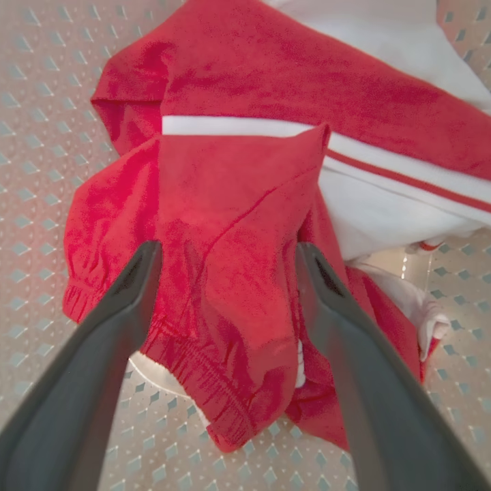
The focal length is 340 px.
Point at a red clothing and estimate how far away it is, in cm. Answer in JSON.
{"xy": [260, 81], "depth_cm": 15.1}
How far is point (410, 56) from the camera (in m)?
0.158
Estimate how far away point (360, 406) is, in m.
0.066
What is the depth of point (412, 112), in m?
0.146
